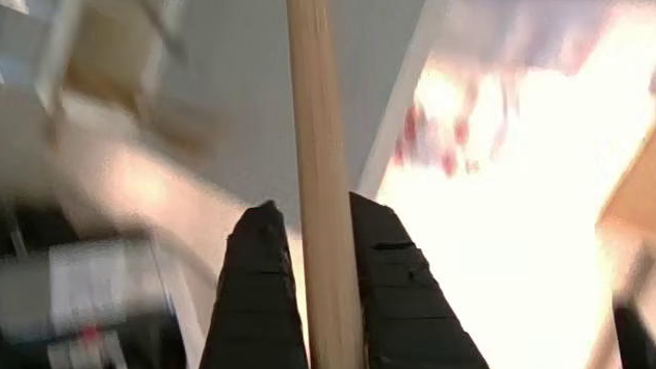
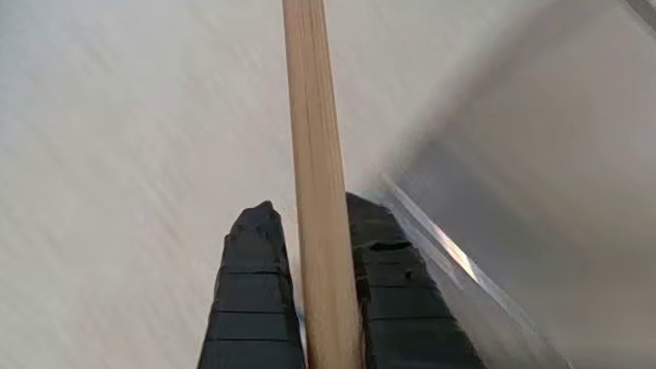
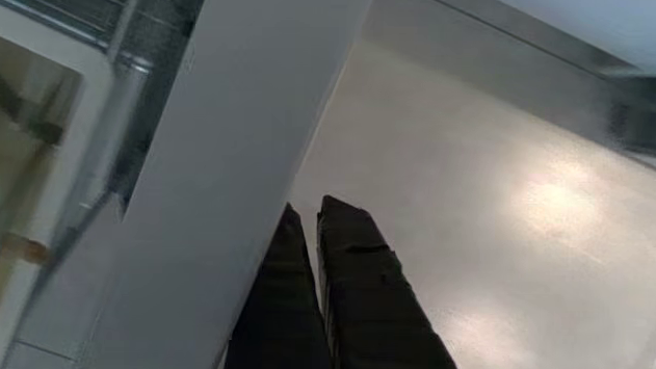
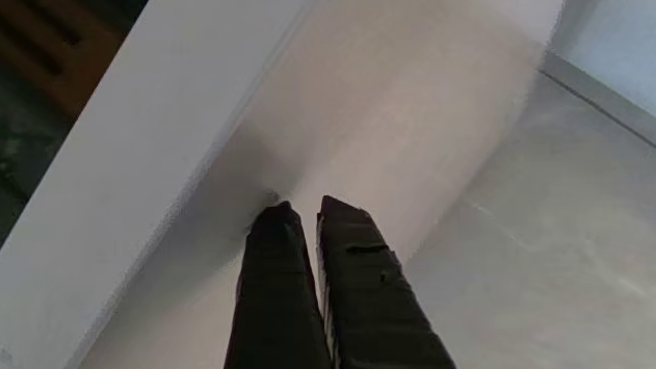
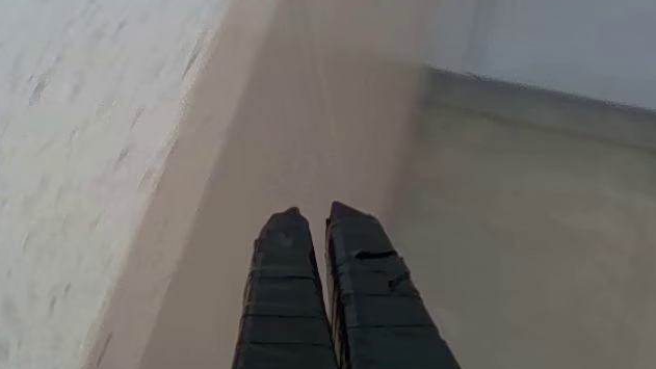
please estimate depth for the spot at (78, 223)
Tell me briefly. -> About 17.5 cm from the camera.
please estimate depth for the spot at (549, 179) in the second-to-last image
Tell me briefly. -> It's 77.5 cm away.
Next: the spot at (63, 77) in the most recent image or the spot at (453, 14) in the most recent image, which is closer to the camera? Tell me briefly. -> Going with the spot at (63, 77) in the most recent image.
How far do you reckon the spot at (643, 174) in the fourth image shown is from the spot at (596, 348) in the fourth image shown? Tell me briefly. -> About 19.5 cm.
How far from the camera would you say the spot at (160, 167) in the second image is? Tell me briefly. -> 25.9 cm.
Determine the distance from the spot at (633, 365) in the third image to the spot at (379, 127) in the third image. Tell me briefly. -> Around 50.6 cm.
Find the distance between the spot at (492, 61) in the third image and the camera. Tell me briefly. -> About 86.3 cm.
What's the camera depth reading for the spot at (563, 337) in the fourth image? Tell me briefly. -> I'd estimate 77.1 cm.
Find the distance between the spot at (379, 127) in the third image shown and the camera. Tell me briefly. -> I'd estimate 85.5 cm.
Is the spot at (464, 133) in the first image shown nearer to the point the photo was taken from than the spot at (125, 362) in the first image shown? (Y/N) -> N
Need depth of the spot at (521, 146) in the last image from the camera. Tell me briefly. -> Depth: 103.7 cm.
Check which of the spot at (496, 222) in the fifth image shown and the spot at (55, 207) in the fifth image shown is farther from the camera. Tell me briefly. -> The spot at (496, 222) in the fifth image shown is the farther one.
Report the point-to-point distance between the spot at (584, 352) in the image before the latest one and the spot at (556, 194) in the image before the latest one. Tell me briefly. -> Somewhere around 17.7 cm.
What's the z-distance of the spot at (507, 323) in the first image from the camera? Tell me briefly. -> Estimated at 194.9 cm.
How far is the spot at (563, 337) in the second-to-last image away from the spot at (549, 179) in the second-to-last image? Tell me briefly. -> Best guess: 17.6 cm.
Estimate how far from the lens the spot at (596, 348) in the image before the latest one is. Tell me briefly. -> Approximately 76.4 cm.
